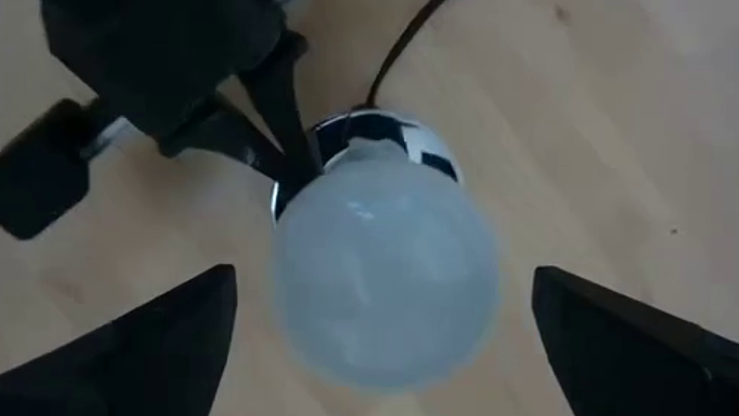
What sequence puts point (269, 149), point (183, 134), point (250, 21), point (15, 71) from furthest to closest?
point (15, 71) > point (269, 149) > point (183, 134) > point (250, 21)

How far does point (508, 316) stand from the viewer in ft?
0.882

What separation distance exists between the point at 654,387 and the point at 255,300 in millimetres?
218

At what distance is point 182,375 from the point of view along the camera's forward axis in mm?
78

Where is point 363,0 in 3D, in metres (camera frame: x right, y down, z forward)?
(-0.003, -0.107, 0.245)

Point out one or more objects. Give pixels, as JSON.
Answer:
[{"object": "thin black cord", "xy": [429, 9]}]

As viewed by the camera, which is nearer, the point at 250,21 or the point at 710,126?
the point at 250,21

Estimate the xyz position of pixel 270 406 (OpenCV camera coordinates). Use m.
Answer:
(-0.057, 0.113, 0.271)

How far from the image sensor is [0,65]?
0.800 feet

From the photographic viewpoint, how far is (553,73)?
25.3 cm

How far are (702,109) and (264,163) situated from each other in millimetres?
225

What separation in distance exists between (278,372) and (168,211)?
0.355ft

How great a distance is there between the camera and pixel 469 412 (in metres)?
0.274

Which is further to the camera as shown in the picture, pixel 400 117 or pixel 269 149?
pixel 400 117

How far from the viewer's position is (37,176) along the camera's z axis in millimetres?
163

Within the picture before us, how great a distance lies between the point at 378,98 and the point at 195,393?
195 mm

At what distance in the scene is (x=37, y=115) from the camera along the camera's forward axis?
0.247 metres

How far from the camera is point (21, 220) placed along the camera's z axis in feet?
0.545
